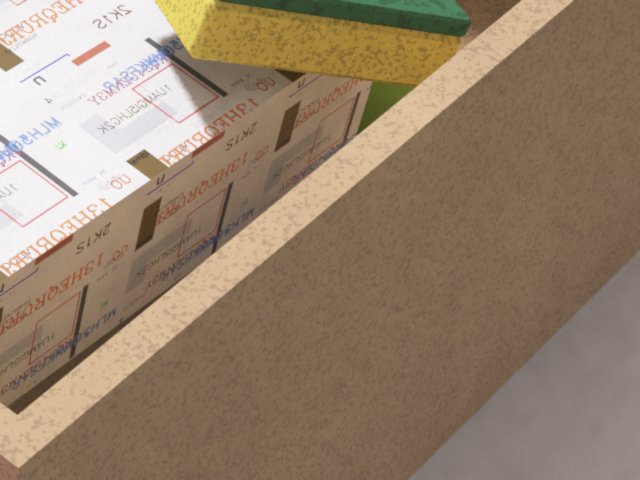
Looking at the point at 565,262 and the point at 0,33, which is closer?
the point at 0,33

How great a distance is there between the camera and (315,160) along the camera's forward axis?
2.302 feet

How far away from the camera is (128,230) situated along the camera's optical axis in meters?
0.616

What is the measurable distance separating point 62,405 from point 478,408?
0.833ft

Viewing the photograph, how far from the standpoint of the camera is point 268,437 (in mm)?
586

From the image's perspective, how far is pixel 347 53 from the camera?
2.076 ft

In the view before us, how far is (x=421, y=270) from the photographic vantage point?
0.614 metres

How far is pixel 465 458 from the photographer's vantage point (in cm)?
70.6

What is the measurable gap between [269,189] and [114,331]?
8.2 centimetres

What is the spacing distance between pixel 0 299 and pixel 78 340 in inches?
2.38

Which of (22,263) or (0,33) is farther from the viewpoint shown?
(0,33)

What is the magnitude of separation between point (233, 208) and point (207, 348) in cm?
14.8

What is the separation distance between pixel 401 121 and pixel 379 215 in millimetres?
25

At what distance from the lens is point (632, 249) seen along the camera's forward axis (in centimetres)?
76.9

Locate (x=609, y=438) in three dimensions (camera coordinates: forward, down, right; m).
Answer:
(0.717, 0.065, 0.094)

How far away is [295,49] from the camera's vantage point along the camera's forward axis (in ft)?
2.045

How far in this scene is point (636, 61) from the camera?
2.200ft

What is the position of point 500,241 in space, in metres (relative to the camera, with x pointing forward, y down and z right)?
(0.655, 0.000, 0.054)

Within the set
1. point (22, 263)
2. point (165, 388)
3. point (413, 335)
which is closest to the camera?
point (165, 388)

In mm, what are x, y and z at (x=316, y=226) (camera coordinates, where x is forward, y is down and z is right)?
(541, -3, -1)

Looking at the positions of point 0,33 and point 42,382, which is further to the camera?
point 42,382

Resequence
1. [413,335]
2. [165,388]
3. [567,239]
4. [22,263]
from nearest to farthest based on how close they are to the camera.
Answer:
1. [165,388]
2. [22,263]
3. [413,335]
4. [567,239]
